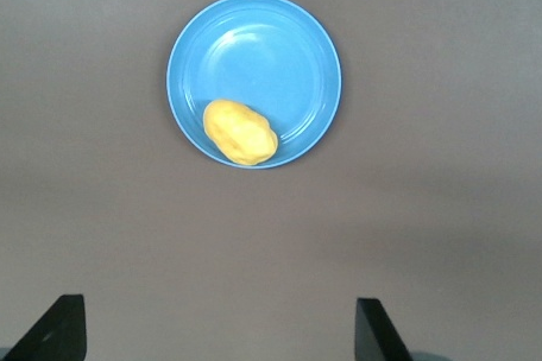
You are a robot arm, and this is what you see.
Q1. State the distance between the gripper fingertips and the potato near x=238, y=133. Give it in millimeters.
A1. 348 millimeters

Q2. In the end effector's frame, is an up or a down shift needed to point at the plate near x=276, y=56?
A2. up

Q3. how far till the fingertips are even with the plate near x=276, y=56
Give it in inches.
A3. 15.1 inches

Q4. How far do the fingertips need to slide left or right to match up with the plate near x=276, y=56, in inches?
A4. right: 1.5 inches

